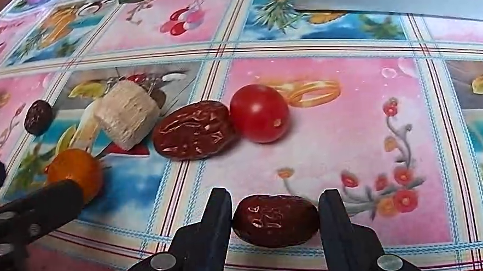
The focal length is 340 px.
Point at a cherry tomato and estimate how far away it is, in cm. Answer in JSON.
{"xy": [261, 113], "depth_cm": 16.4}
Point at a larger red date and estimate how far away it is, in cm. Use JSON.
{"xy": [194, 137], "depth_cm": 16.5}
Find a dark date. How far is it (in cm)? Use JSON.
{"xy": [38, 116], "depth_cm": 20.4}
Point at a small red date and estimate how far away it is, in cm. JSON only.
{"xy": [277, 219], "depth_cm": 12.2}
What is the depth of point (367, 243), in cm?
8.4
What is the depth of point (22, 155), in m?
0.194
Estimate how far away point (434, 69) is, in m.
0.202
